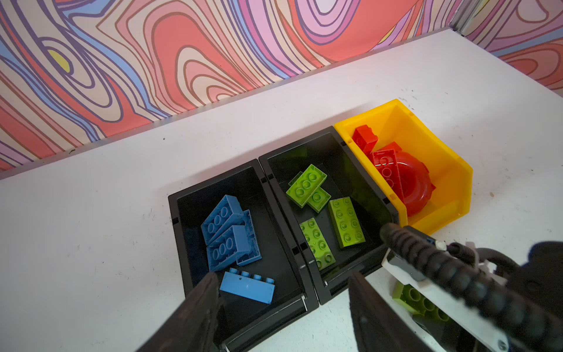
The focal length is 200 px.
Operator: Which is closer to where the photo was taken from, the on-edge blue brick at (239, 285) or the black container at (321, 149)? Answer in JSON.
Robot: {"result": "on-edge blue brick"}
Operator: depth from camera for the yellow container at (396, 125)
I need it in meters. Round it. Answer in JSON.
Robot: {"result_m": 0.32}
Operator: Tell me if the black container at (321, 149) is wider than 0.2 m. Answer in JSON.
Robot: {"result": false}
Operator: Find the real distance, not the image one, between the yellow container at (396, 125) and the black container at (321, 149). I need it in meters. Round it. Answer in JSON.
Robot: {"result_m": 0.13}
